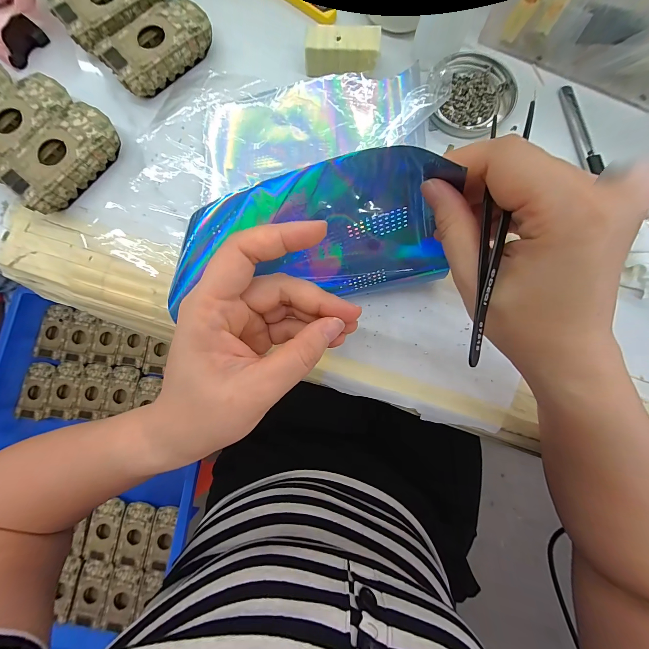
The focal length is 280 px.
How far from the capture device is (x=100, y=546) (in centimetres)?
46.7

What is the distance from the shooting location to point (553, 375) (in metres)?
0.139

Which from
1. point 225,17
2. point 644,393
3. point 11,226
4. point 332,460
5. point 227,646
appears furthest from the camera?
point 332,460

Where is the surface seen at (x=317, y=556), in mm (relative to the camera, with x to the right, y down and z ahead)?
(-5, 168, 202)

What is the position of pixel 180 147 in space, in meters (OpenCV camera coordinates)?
(-0.129, -0.159, 0.251)

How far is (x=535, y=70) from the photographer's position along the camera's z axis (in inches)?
10.34

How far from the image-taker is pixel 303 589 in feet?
0.578

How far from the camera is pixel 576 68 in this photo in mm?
258

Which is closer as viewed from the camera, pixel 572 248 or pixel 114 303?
pixel 572 248

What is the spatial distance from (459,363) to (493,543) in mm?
1083

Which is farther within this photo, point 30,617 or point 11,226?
point 11,226

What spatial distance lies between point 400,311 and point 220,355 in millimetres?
153

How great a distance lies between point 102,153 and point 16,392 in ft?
1.668

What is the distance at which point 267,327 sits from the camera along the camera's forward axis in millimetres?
179

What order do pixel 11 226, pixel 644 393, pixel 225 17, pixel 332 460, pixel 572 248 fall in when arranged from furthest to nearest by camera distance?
pixel 332 460 → pixel 225 17 → pixel 11 226 → pixel 644 393 → pixel 572 248

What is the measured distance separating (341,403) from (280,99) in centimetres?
39.1

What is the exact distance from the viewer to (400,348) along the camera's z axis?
0.232 meters

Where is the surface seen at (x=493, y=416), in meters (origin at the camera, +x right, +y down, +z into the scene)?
(0.135, 0.073, 0.224)

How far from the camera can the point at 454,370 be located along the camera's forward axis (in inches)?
8.97

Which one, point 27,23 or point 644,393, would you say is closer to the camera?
point 644,393

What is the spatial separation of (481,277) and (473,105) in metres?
0.226

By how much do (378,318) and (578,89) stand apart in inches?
11.26

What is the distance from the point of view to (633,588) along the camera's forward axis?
189mm
